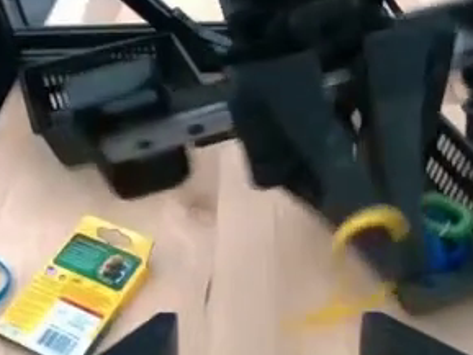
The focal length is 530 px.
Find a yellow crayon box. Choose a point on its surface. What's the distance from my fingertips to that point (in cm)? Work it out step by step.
Where the fingertips would meet: pixel (276, 335), depth ≈ 10.9 cm
Yellow crayon box: pixel (61, 311), depth ≈ 37.6 cm
Forward = object depth − fingertip depth = 37.6 − 10.9 = 26.7 cm
Right of the fingertips ≈ -12.6 cm
Down from the fingertips ≈ 2.9 cm
Straight-line distance = √(forward² + right² + down²) = √(26.7² + (-12.6)² + 2.9²) = 29.7 cm
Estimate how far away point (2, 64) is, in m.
0.570
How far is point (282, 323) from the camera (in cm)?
37.5
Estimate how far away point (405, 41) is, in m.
0.167
